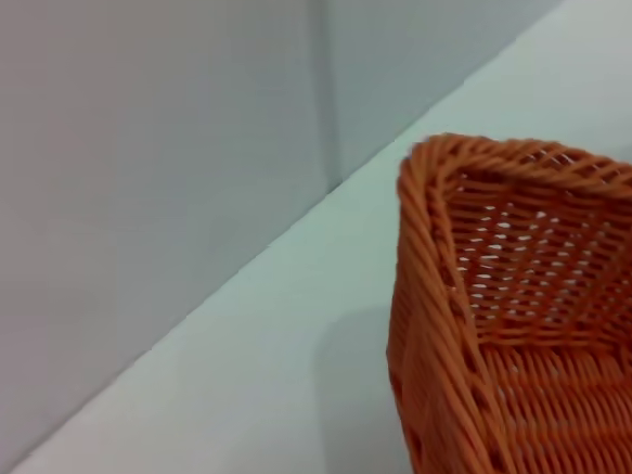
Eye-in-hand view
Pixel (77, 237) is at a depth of 31.5cm.
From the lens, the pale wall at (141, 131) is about 31.5cm away.
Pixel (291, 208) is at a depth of 43.1cm.
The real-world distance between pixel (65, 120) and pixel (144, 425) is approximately 17.1cm.
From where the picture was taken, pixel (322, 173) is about 44.2cm away.
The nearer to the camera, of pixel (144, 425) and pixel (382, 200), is pixel (144, 425).
